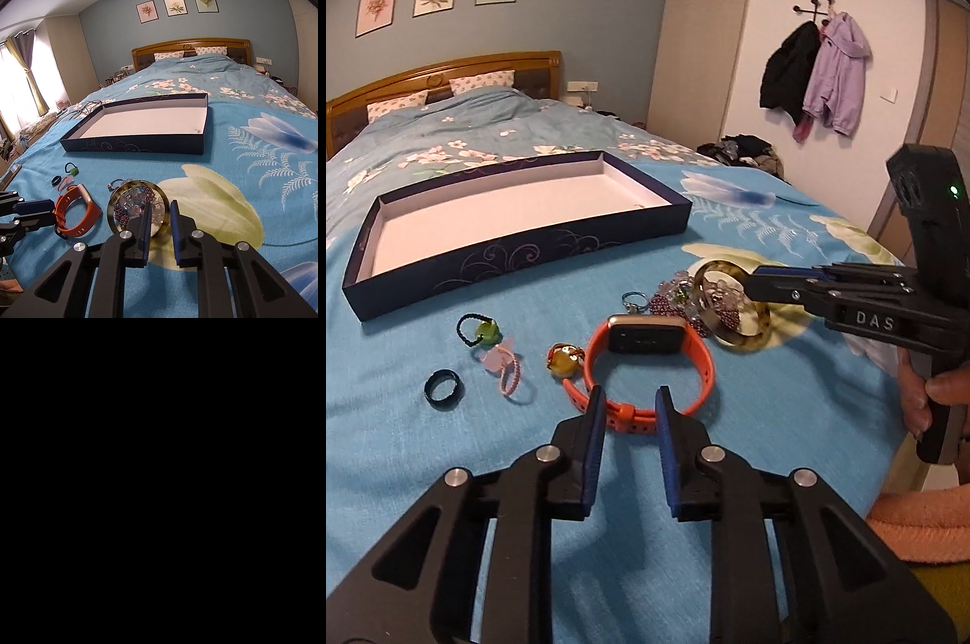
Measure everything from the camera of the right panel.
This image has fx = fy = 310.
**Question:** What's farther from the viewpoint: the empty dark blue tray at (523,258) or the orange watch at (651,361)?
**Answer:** The more distant is the empty dark blue tray.

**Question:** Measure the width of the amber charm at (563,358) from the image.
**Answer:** I'd estimate 1.9 cm.

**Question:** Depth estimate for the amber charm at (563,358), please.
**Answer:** The depth is 15.3 cm.

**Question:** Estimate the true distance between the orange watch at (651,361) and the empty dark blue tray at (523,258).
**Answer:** The distance is about 11.8 cm.

